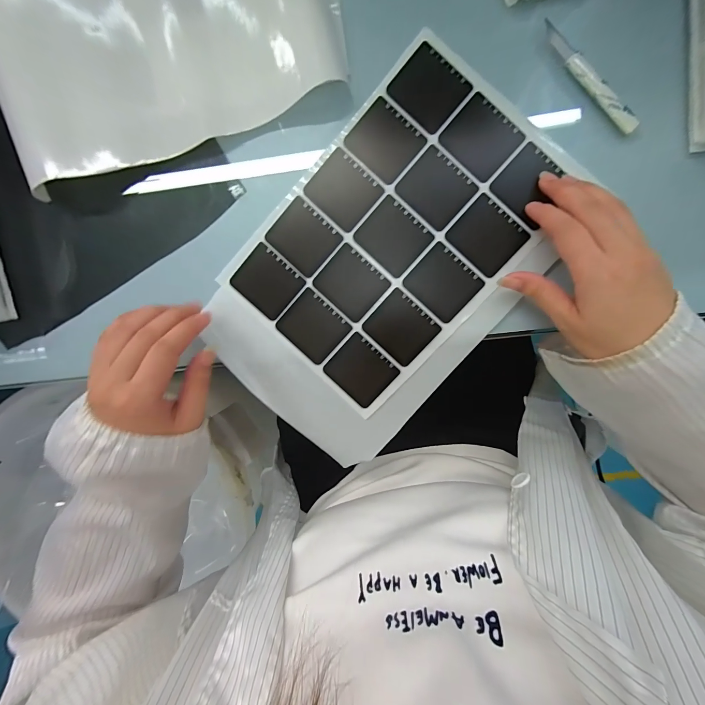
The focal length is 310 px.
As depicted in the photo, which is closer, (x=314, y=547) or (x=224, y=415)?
(x=314, y=547)

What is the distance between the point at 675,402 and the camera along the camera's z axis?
0.201 m

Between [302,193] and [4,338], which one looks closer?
[302,193]

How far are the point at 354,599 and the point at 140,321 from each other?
0.840ft

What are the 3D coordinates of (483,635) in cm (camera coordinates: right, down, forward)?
(7.7, 16.6, 18.1)

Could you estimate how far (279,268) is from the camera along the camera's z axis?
0.910 ft

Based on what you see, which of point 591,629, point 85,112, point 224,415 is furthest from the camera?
point 224,415

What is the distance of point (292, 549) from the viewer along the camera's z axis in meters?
0.262

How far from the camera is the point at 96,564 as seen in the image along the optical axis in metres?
0.246

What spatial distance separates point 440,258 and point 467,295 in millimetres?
40

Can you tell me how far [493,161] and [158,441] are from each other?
347 millimetres

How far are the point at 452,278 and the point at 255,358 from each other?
0.191 metres

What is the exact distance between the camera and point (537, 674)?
159mm

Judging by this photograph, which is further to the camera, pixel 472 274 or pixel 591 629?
pixel 472 274

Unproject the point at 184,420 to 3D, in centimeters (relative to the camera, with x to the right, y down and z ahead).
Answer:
(-13.2, 5.3, 24.1)

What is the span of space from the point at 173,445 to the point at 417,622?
0.210m

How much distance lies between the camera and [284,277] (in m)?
0.277

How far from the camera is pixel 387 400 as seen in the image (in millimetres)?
282

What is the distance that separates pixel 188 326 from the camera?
235mm

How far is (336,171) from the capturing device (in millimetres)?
267

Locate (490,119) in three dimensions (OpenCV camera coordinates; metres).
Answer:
(0.114, -0.192, 0.254)

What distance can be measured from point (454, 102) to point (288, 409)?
29.7 centimetres

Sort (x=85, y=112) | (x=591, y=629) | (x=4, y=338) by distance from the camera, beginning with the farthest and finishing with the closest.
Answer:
(x=4, y=338) > (x=85, y=112) > (x=591, y=629)
